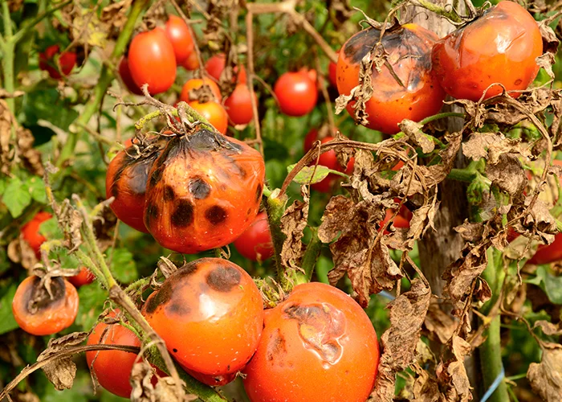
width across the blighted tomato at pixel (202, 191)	6.5 centimetres
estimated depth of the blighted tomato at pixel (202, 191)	48.0 centimetres
